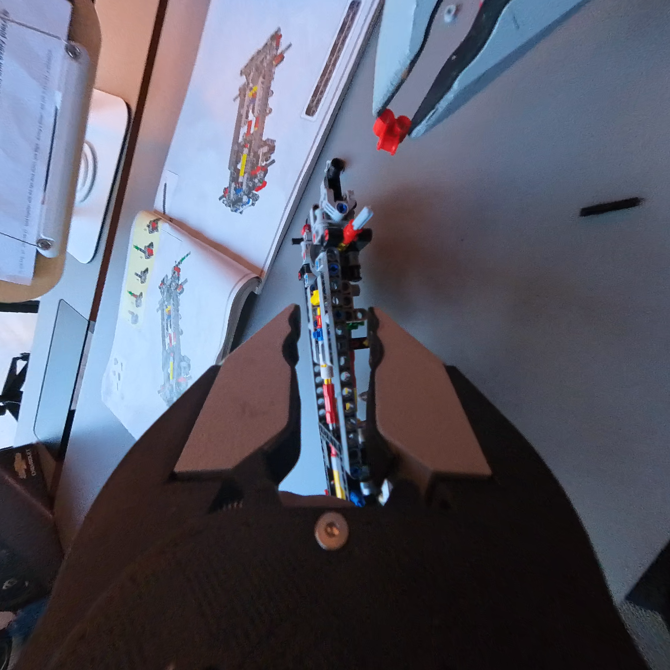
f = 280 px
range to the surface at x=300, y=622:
0.040 meters
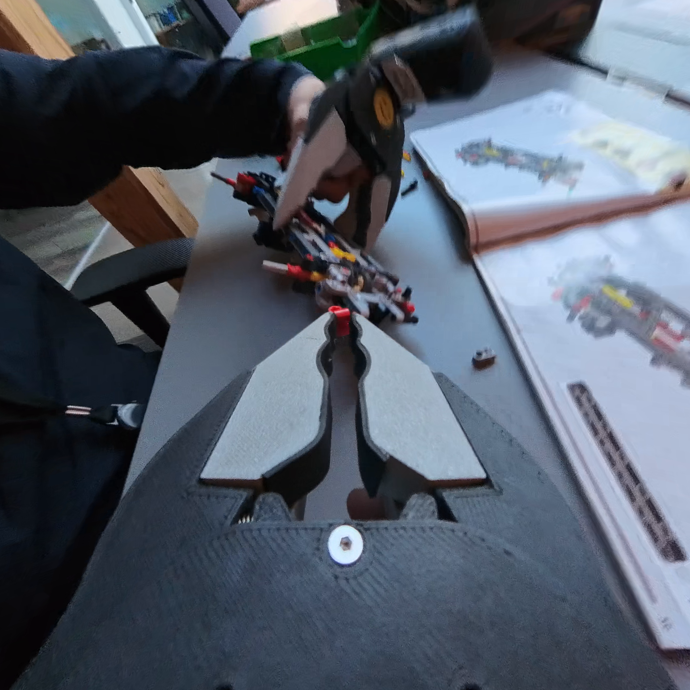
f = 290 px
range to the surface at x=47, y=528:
0.213 meters
